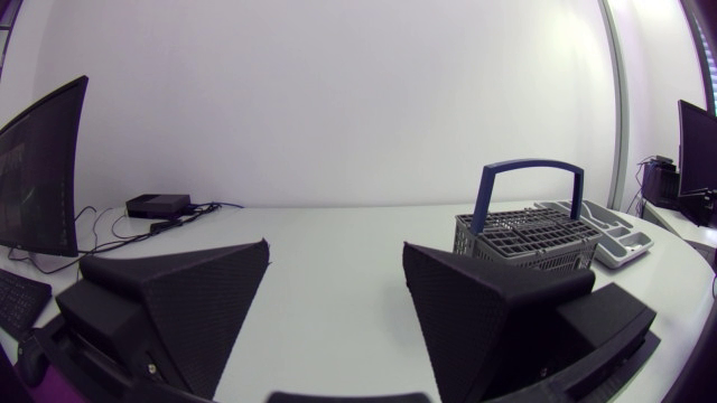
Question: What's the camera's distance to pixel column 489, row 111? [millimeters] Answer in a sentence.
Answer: Pixel column 489, row 111 sits about 757 millimetres away.

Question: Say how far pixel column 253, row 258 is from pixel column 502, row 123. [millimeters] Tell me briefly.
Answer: Roughly 927 millimetres.

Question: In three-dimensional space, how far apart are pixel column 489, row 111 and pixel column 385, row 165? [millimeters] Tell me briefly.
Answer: Best guess: 416 millimetres.

